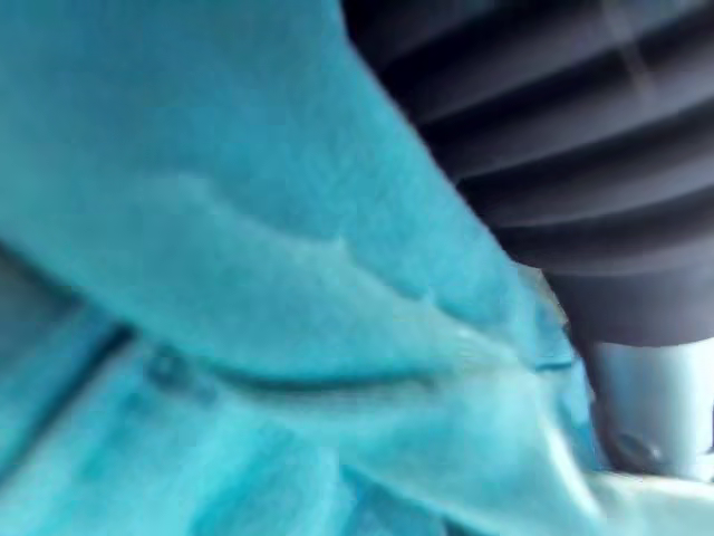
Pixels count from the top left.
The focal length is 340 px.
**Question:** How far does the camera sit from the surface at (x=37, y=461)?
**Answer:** 37 mm

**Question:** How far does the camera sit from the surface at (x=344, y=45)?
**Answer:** 46 mm

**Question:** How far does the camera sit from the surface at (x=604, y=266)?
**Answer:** 85 mm

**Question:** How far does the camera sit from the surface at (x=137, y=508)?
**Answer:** 41 mm

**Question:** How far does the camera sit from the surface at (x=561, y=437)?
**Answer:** 71 mm

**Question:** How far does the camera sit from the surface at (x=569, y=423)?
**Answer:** 77 mm

